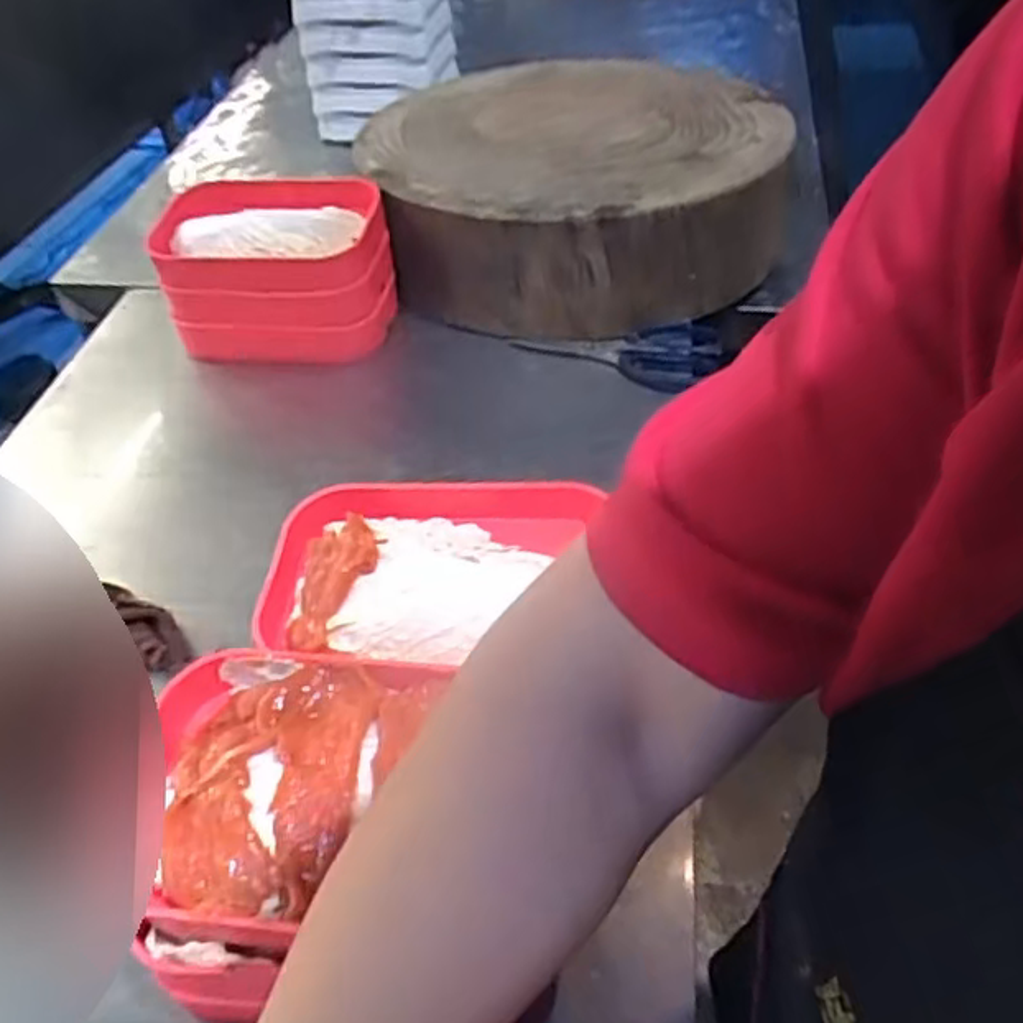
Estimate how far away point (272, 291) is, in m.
0.740
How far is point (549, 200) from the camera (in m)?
0.809
